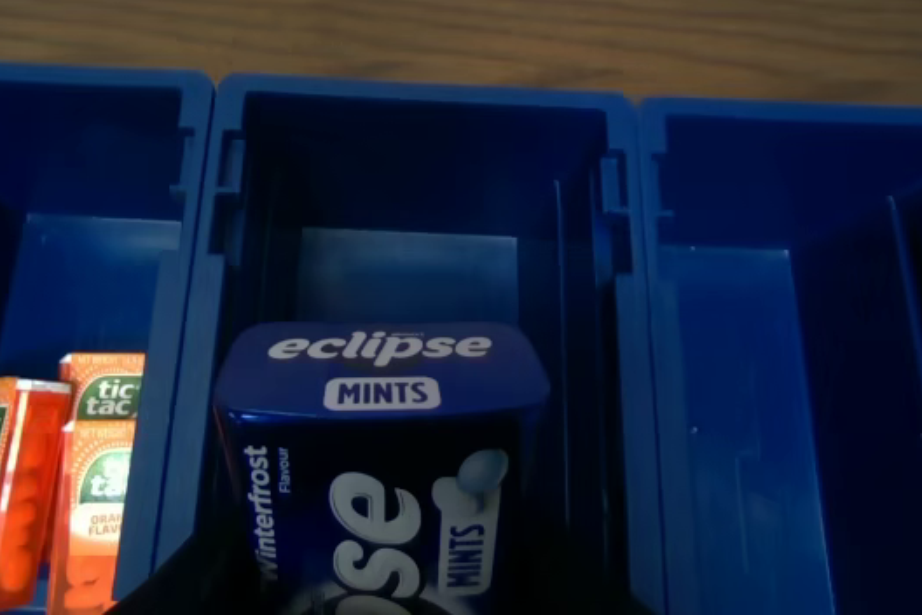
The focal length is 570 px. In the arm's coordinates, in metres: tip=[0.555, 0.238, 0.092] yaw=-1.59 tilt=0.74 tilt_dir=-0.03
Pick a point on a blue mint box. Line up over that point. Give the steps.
Blue mint box: pixel (385, 444)
Where the gripper would land: (398, 481)
Error right in the picture ~ -0.002 m
Error up in the picture ~ 0.005 m
Picture right, in the arm's axes = (cos(yaw), sin(yaw)) = (cos(-1.59), sin(-1.59)) = (-0.019, -1.000)
Picture up, in the arm's axes = (-sin(yaw), cos(yaw)) = (1.000, -0.019)
Move = error right * picture right + error up * picture up = -0.002 * (-0.019, -1.000) + 0.005 * (1.000, -0.019) = (0.005, 0.002) m
Target = tip + move = (0.555, 0.238) + (0.005, 0.002) = (0.560, 0.240) m
Length of the move = sqrt(0.005**2 + 0.002**2) = 0.005 m
Lined up before the move (within 0.02 m)? 0.005 < 0.02, so yes
